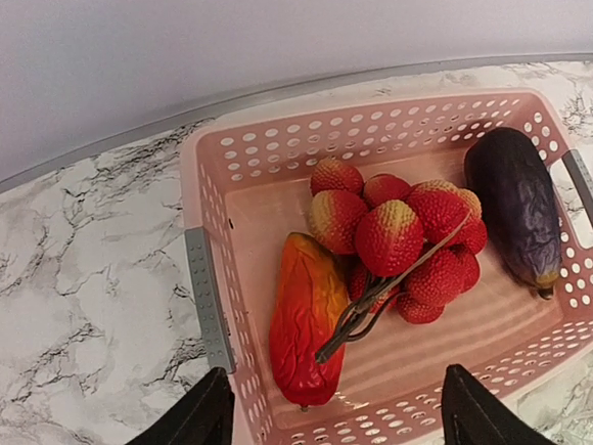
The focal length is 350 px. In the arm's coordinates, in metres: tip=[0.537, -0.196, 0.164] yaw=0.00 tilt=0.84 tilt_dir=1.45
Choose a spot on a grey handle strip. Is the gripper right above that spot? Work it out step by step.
Grey handle strip: at (574, 163)
Spot straight below the gripper: (313, 365)
Error right in the picture ≈ 0.207 m
Error up in the picture ≈ 0.135 m
Picture right, in the arm's axes = (cos(yaw), sin(yaw)) = (cos(0.00), sin(0.00)) = (1.000, 0.000)
Picture up, in the arm's axes = (-sin(yaw), cos(yaw)) = (0.000, 1.000)
Move = error right × picture right + error up × picture up = 0.207 × (1.000, 0.000) + 0.135 × (0.000, 1.000) = (0.207, 0.135) m
Goal = tip + move = (0.537, -0.196) + (0.207, 0.135) = (0.744, -0.061) m
Length of the move = √(0.207² + 0.135²) = 0.247 m
Lined up (within 0.02 m)? 0.247 ≥ 0.02, so no
